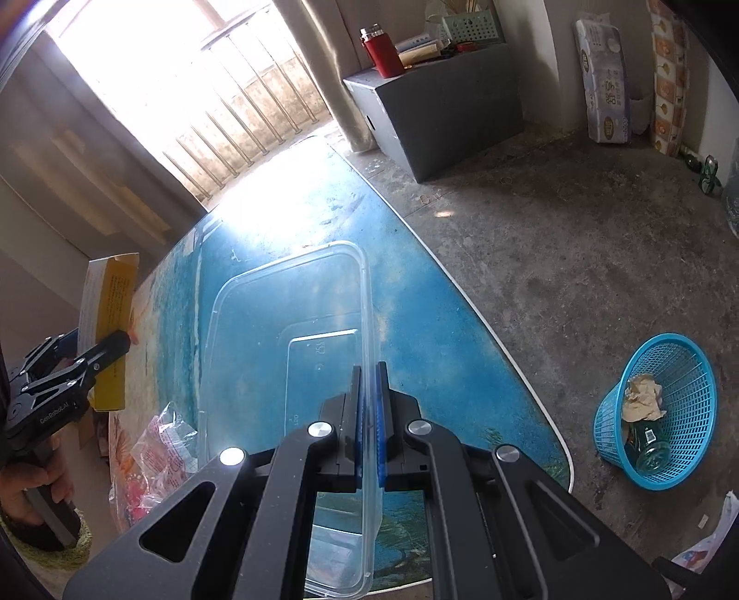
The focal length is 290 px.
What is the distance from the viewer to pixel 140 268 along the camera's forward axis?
1.063 metres

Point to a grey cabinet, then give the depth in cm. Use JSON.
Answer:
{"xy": [443, 111], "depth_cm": 76.2}

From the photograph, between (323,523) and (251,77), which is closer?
(323,523)

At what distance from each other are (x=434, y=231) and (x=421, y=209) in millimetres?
120

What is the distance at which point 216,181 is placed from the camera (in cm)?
201.3

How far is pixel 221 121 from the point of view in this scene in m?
1.611

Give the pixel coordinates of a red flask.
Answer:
(381, 51)

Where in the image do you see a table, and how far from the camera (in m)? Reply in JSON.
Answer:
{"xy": [295, 217], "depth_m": 0.316}

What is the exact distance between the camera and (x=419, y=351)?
18.0 cm

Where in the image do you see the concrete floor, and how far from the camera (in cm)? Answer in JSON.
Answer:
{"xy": [554, 240], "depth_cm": 65.7}

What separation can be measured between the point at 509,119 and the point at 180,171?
233.3 cm

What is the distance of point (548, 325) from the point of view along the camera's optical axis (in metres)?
0.574

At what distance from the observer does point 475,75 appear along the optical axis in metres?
0.669

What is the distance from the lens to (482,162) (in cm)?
90.3

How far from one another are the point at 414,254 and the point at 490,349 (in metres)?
0.096

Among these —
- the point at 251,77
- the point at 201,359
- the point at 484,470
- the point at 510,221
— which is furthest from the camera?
the point at 251,77

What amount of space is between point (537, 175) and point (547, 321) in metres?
0.547

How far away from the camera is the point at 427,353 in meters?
0.178

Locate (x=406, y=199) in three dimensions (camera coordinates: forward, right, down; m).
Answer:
(0.969, 0.143, -0.385)

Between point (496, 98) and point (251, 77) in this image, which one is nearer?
point (496, 98)

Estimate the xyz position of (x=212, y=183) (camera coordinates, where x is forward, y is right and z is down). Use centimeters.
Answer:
(201.1, -131.6, -104.7)
